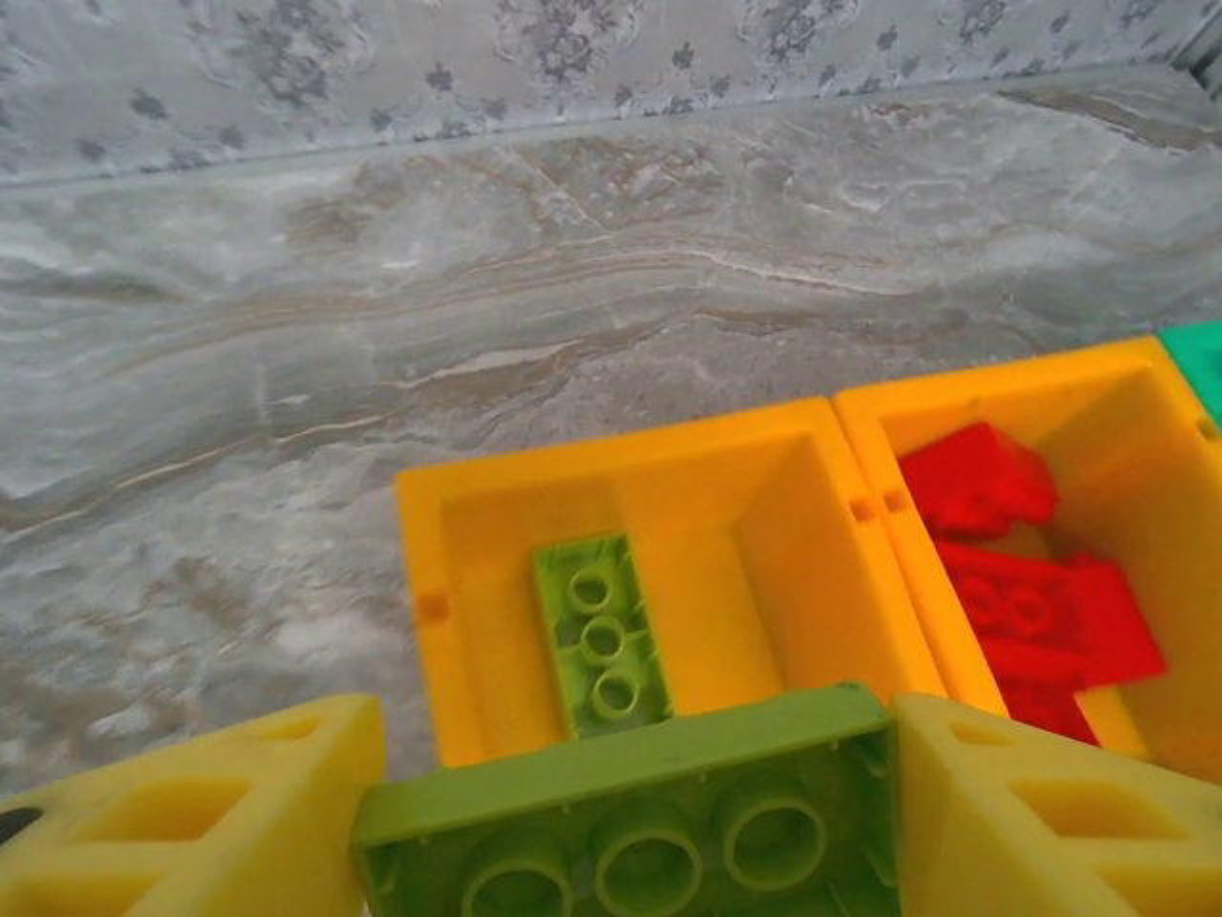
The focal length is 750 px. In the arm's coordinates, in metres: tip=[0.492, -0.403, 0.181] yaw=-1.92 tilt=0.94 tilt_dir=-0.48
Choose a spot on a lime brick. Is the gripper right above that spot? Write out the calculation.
Lime brick: pixel (631, 849)
Spot straight below the gripper: (630, 741)
Error right in the image: about -0.001 m
Error up in the image: about -0.013 m
Image right, in the arm's axes = (cos(yaw), sin(yaw)) = (cos(-1.92), sin(-1.92)) = (-0.342, -0.940)
Image up, in the arm's axes = (-sin(yaw), cos(yaw)) = (0.940, -0.342)
Move = error right * image right + error up * image up = -0.001 * (-0.342, -0.940) + (-0.013) * (0.940, -0.342) = (-0.012, 0.005) m
Target = tip + move = (0.492, -0.403) + (-0.012, 0.005) = (0.480, -0.398) m
Length of the move = sqrt((-0.012)^2 + 0.005^2) = 0.013 m
Lined up (within 0.02 m)? 0.013 < 0.02, so yes
